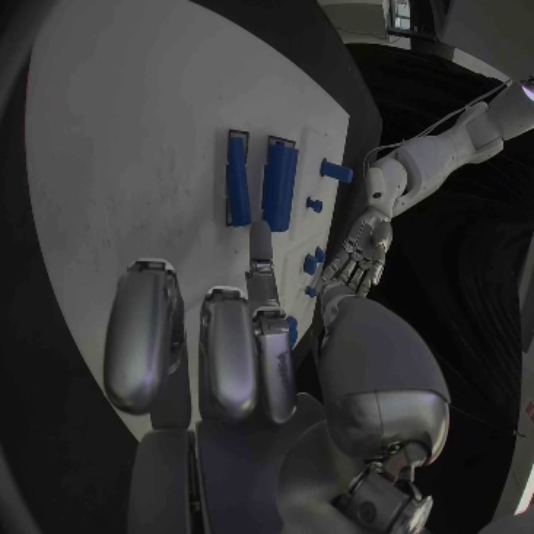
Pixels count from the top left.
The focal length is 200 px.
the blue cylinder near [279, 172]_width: 2.6 centimeters
